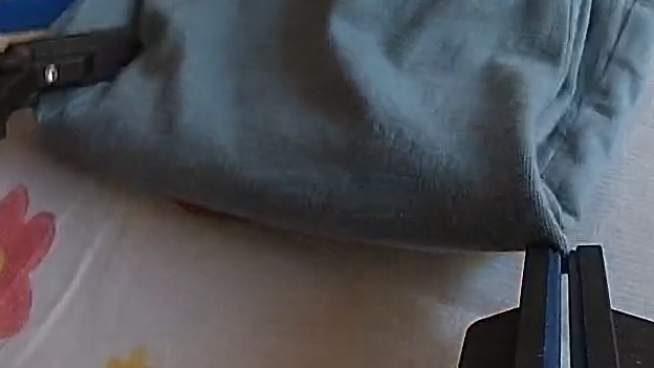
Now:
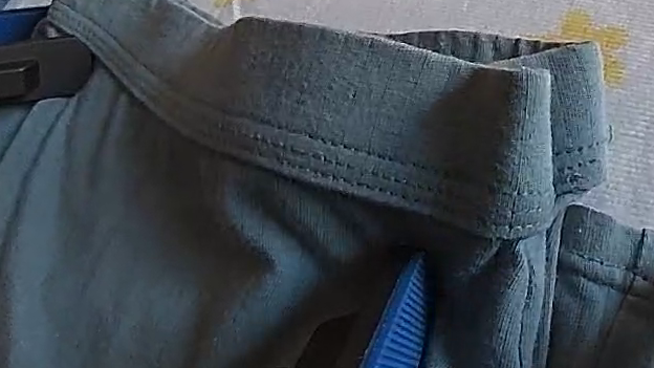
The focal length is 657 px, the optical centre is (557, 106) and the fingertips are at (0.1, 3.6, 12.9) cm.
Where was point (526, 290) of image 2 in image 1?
out of view
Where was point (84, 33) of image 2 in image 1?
out of view
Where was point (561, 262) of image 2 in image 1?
out of view
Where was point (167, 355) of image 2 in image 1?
[309, 68]
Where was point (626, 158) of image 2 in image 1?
out of view
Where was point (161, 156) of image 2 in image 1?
out of view
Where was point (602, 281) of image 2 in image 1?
out of view
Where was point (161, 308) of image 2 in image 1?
[312, 42]
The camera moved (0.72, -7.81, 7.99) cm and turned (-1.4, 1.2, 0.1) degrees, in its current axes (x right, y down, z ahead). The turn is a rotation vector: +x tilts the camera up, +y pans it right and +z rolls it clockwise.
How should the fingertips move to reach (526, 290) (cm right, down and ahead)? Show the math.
Match in image 1: out of view, so can't triangulate
Depth ≈ 11.5 cm
Right of the camera = (x − centre x) × depth / focal length = (526 − 557) × 11.5 / 657 = -0.5 cm
Down from the camera = (y − centre y) × depth / focal length = (290 − 106) × 11.5 / 657 = 3.2 cm
From the fingertips = (right, down, depth) − fingertips = (-0.5, 3.2, 11.5) − (0.1, 3.6, 12.9) = (-0.6, -0.4, -1.4) cm
Would closing now pinch that exact spot? yes
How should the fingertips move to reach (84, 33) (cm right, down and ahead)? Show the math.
Match in image 1: out of view, so can't triangulate
Depth ≈ 14.5 cm
Right of the camera ≈ -13.0 cm
Down from the camera ≈ -2.0 cm
From the fingertips = (right, down, depth) − fingertips = (-13.0, -2.0, 14.5) − (0.1, 3.6, 12.9) = (-13.1, -5.6, 1.6) cm
Would closing now pinch that exact spot? no
